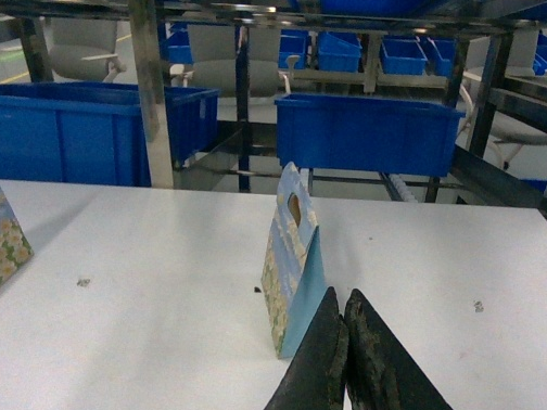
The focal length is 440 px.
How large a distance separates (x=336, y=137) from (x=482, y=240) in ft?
1.759

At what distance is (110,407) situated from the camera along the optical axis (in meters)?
0.393

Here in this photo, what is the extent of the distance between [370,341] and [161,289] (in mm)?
474

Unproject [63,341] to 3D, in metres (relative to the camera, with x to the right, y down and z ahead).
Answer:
(-0.212, 0.138, 0.454)

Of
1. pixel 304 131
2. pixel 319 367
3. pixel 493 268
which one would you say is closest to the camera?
pixel 319 367

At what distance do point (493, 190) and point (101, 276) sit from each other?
2.777 ft

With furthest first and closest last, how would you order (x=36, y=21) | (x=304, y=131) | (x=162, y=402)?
(x=36, y=21), (x=304, y=131), (x=162, y=402)

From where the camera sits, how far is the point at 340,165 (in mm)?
1117

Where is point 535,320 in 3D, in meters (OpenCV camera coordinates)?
(0.301, 0.133, 0.479)

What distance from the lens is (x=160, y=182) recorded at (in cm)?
73.2

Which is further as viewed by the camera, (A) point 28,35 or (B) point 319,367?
(A) point 28,35

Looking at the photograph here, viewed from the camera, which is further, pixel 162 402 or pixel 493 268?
pixel 493 268

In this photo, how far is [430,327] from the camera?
47.0 centimetres

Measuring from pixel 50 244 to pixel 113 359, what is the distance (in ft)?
0.767

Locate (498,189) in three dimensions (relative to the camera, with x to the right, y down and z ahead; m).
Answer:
(0.511, -0.035, 0.952)

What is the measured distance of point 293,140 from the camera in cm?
111.0

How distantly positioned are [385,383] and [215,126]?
133.6 cm

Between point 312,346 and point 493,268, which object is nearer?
point 312,346

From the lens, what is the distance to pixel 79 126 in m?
0.783

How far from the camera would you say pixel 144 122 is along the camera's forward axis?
26.82 inches

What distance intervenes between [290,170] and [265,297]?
0.159m

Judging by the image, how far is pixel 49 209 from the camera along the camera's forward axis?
67.9cm

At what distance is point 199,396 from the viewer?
401 millimetres
